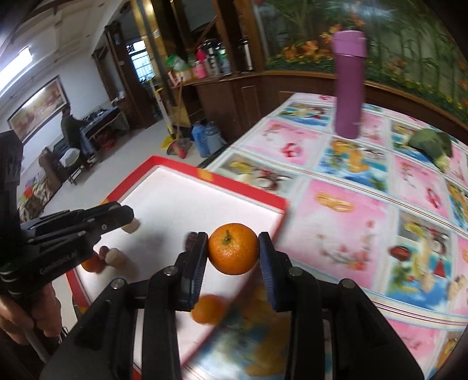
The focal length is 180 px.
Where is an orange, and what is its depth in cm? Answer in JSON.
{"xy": [233, 253], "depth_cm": 10.3}
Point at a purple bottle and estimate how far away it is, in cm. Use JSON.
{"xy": [349, 85], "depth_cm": 22.8}
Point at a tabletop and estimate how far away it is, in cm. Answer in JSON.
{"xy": [345, 205], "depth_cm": 20.1}
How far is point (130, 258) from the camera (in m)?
0.198
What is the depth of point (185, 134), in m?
2.095
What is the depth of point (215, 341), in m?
0.127
